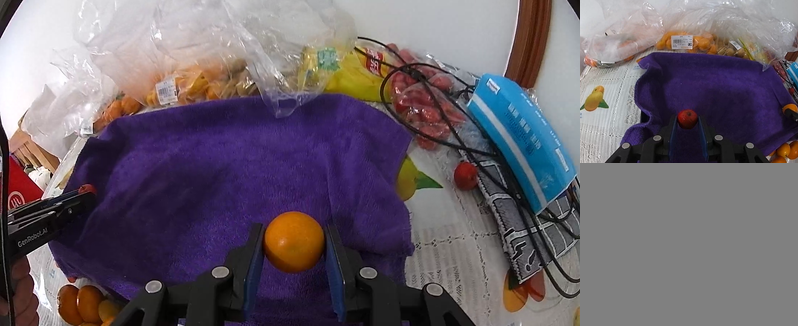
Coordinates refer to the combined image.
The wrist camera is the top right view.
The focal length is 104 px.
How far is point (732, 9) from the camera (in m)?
0.15
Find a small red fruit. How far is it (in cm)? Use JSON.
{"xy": [687, 118], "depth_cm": 11.8}
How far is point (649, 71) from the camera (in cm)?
13.8
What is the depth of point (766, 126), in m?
0.15
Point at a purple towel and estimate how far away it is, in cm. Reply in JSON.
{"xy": [723, 84], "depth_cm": 20.4}
